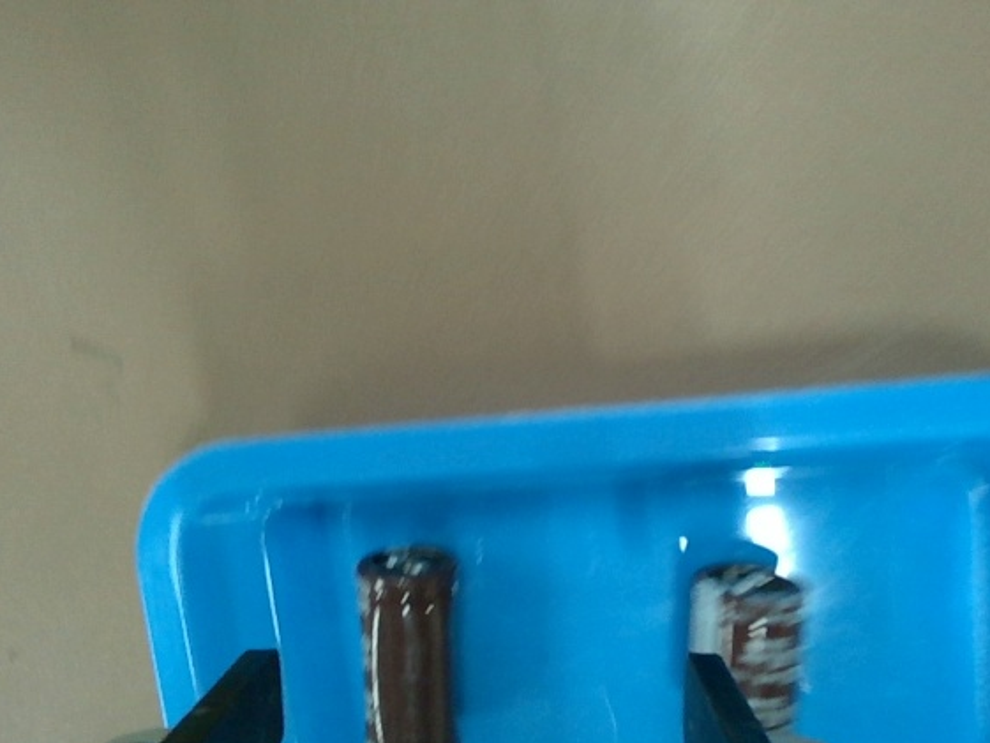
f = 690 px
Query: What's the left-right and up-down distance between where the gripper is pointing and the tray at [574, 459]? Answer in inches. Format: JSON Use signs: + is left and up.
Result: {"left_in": -0.9, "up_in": 2.1}
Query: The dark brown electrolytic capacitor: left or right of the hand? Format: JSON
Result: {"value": "left"}
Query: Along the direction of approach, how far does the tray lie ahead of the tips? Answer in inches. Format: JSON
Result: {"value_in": 0.5}
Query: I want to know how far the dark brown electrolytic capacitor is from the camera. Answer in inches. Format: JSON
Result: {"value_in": 7.6}
